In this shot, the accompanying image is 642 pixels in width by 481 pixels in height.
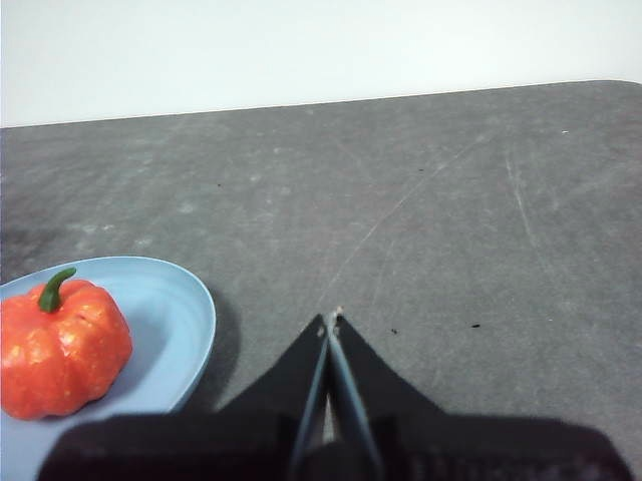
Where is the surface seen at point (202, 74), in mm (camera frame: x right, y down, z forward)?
(-200, -259, 714)

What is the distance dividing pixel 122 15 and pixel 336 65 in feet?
1.056

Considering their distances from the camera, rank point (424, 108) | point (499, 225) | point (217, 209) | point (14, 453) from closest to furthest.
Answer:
point (14, 453) → point (499, 225) → point (217, 209) → point (424, 108)

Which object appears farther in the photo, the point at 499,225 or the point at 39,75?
the point at 39,75

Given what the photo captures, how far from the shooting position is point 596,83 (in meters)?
0.705

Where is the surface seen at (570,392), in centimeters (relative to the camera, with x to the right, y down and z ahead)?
(13.1, 8.3, 24.7)

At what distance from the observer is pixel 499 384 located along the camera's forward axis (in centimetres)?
25.5

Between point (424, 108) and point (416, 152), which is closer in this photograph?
point (416, 152)

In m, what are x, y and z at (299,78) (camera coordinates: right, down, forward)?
(-0.047, -0.255, 0.717)

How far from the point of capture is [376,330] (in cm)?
29.7

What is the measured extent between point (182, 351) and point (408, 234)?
8.03 inches

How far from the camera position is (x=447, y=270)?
344 millimetres

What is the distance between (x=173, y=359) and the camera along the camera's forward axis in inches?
11.28

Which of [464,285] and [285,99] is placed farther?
[285,99]

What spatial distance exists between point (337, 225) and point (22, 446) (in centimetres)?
27.1

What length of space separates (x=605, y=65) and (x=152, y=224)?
70.0 centimetres

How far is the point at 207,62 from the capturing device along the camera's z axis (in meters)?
0.704

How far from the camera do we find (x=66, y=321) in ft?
0.799

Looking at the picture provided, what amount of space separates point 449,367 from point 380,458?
21.3 centimetres

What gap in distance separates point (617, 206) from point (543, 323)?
17.8cm

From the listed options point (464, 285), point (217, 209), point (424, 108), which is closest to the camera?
point (464, 285)

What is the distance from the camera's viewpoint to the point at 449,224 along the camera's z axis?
39.7 centimetres

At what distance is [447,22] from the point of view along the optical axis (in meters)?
0.668
